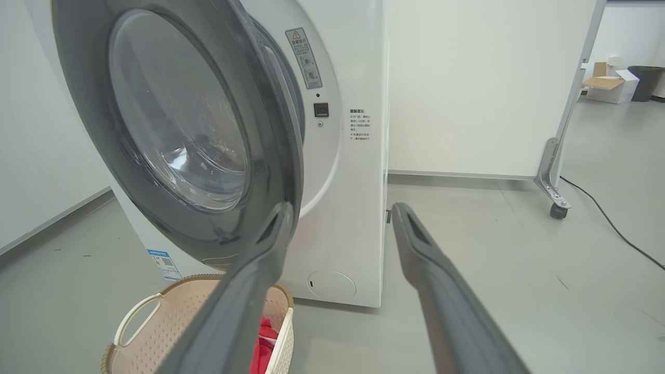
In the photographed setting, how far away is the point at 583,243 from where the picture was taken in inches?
27.09

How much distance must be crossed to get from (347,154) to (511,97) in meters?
0.71

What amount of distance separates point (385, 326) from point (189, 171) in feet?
1.64

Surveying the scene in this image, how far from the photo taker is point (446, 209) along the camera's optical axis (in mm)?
883

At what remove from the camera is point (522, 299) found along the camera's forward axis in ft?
1.84

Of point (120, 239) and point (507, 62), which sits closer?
point (507, 62)

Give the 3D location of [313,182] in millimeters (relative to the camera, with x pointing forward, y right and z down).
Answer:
(425, -29, -6)

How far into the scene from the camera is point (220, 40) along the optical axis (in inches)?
8.42

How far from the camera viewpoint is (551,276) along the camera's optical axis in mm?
606

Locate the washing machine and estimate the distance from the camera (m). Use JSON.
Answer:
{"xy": [353, 208], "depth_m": 0.417}

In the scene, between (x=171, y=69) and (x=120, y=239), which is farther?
(x=120, y=239)

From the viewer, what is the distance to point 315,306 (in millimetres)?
578

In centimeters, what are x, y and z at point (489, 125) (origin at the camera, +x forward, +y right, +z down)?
(83.8, 52.8, -20.1)

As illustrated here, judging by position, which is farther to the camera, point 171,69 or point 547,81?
point 547,81

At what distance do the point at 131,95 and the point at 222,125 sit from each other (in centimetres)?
16.6

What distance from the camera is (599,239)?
2.273 ft

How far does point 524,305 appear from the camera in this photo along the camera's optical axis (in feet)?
1.80

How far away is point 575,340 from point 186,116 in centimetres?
84.3
